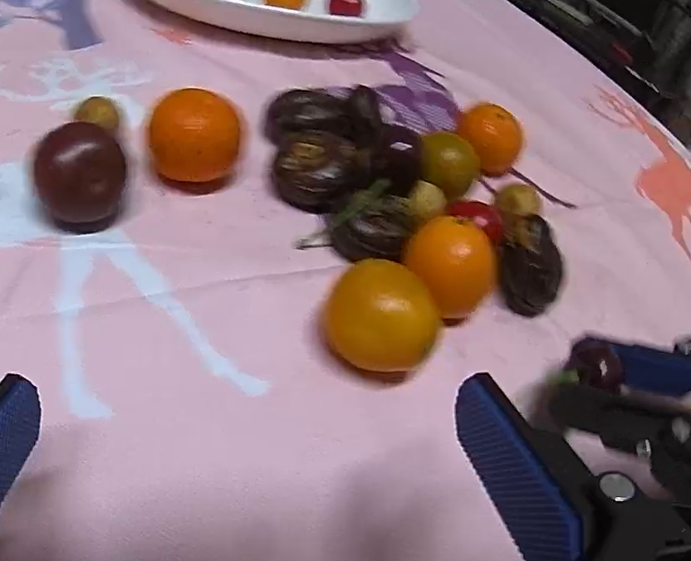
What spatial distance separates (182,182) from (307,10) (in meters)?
0.254

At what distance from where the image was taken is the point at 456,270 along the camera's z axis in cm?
18.7

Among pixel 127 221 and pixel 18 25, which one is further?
pixel 18 25

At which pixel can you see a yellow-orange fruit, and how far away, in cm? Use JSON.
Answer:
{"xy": [380, 315], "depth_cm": 16.2}

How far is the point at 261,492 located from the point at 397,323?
0.067 metres

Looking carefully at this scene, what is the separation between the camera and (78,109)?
0.201 metres

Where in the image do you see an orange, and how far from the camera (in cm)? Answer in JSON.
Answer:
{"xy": [193, 133], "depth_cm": 19.4}

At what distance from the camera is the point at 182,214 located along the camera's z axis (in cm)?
20.2

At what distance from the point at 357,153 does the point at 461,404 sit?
5.41 inches

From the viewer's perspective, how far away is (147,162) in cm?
21.5

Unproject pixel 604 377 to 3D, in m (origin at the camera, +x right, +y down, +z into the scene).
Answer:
(0.094, 0.035, 0.164)

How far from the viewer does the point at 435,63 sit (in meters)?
0.386

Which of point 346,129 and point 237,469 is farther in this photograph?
point 346,129

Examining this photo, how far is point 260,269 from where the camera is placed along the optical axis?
0.641 ft

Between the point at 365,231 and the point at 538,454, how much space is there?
5.19 inches

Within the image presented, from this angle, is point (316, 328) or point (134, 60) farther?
point (134, 60)

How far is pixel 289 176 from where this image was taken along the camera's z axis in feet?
0.713

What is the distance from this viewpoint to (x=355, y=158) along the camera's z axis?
0.223 metres

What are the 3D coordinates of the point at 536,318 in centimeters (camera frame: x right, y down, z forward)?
(8.9, 1.8, 22.5)

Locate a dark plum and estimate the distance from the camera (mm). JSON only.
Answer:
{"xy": [80, 173], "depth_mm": 162}
